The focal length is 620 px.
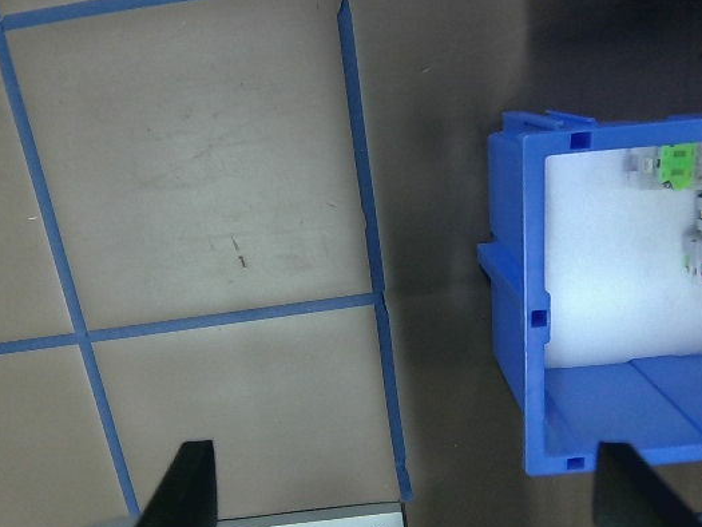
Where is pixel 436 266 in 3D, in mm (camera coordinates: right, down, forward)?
(66, 3, 480)

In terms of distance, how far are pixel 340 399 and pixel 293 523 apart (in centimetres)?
12.8

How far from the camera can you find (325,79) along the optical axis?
0.440 m

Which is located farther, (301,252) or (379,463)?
(379,463)

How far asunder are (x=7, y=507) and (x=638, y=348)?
0.555m

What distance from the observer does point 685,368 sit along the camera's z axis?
466 millimetres

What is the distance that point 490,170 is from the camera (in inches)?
17.81

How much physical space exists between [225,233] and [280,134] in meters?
0.087

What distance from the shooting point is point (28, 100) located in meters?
0.444

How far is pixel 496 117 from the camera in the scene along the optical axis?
0.447 m

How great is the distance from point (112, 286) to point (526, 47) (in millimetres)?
358

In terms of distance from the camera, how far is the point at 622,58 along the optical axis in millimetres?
435

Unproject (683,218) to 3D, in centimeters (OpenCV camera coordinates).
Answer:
(24.3, -3.3, 45.4)

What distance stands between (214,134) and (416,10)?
0.168 meters

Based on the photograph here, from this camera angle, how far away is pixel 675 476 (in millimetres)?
535

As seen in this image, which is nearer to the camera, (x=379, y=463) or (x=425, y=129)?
(x=425, y=129)

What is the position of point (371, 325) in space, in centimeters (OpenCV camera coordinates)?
(1.6, 5.0, 49.5)

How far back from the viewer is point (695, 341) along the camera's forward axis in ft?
1.587

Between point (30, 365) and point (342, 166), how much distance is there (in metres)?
0.306

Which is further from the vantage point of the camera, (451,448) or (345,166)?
(451,448)

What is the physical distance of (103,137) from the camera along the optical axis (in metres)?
0.452
